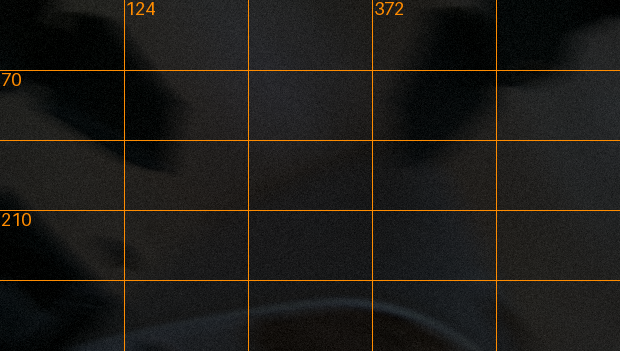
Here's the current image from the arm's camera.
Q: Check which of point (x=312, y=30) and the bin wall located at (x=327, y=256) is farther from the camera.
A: point (x=312, y=30)
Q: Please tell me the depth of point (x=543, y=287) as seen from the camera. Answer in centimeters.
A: 23.4
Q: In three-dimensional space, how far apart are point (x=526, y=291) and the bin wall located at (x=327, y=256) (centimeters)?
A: 20.5
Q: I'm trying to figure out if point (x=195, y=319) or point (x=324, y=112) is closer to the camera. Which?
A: point (x=195, y=319)
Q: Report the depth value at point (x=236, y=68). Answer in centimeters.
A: 23.6
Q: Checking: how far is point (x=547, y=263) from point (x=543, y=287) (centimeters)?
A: 2.2
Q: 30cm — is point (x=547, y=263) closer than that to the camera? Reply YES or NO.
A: YES.
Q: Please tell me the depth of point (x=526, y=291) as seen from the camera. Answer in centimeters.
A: 23.9
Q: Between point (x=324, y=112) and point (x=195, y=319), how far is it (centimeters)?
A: 15.5
